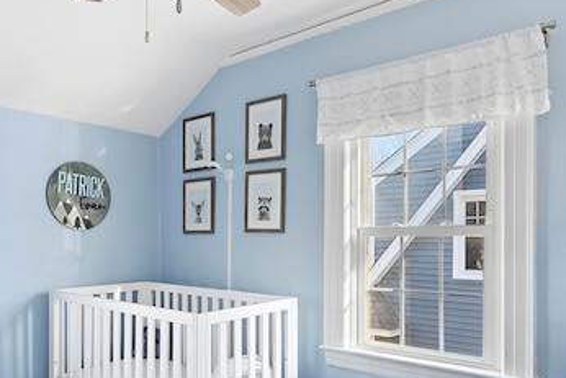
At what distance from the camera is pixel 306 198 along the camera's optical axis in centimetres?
294

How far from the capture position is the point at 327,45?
9.62ft

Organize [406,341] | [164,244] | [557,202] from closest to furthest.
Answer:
[557,202], [406,341], [164,244]

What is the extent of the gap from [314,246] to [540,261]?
3.76 feet

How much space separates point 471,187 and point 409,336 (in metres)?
0.82

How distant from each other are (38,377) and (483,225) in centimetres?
276

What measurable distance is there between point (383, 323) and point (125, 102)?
86.4 inches

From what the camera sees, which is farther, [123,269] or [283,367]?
[123,269]

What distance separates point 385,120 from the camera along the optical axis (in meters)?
2.56

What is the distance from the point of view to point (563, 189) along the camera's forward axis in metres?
2.17

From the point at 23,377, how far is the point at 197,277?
1.27 metres

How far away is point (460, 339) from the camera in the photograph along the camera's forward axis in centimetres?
242

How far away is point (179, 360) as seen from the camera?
86.0 inches

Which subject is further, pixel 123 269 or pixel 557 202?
pixel 123 269

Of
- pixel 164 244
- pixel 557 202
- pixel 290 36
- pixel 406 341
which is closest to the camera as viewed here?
pixel 557 202

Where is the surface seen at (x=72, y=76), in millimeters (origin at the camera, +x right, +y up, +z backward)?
(-1275, 672, -2991)

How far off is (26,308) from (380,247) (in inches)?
86.3

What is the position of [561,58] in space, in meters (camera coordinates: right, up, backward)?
(1.15, 0.53, -2.22)

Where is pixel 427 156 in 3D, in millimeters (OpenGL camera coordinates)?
(727, 155, -2618)

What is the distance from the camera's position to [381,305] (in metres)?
2.70

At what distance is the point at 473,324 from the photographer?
7.86ft

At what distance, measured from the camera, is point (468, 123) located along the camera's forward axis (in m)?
2.47
